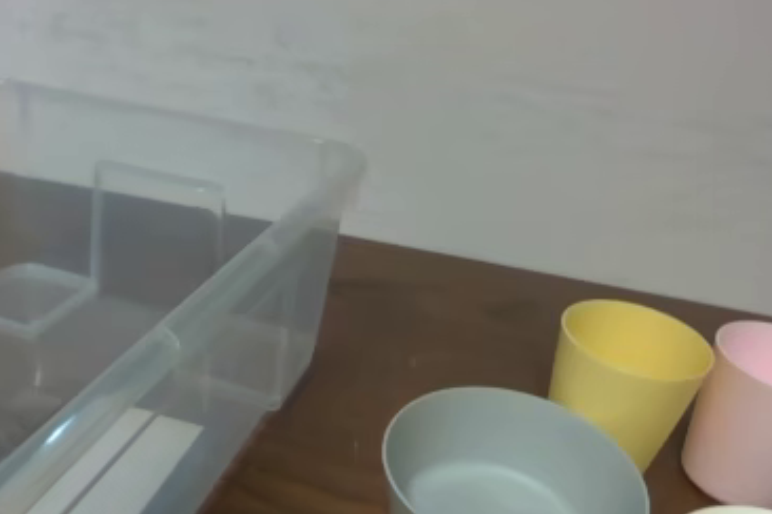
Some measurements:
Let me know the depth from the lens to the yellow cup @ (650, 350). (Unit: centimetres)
Roughly 37.4 centimetres.
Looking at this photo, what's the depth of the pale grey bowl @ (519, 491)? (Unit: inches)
Roughly 14.0 inches.
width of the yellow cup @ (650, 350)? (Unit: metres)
Roughly 0.070 metres.
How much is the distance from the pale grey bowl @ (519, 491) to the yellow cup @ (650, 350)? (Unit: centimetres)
Roughly 10.8 centimetres.
